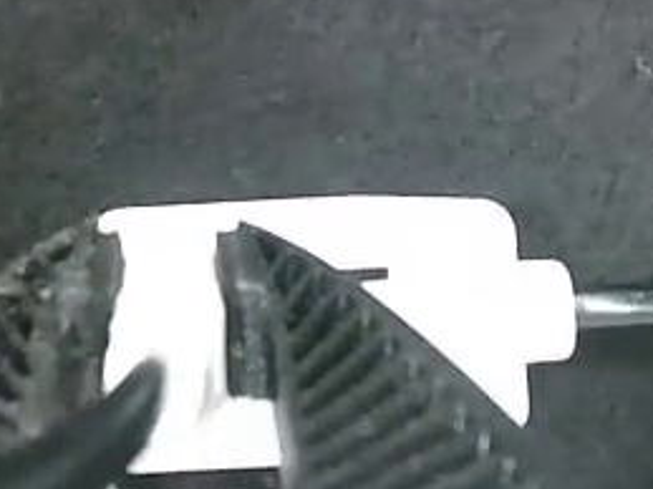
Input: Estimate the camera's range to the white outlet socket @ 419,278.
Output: The camera sees the white outlet socket @ 419,278 at a depth of 0.143 meters.
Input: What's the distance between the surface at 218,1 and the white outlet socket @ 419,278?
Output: A straight line from the surface at 218,1 to the white outlet socket @ 419,278 would be 0.042 meters long.
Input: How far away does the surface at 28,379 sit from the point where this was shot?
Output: The depth at the surface at 28,379 is 0.104 meters.
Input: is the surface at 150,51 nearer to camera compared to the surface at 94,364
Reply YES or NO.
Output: NO
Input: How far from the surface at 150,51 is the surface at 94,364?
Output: The segment joining the surface at 94,364 and the surface at 150,51 has a length of 0.045 meters.
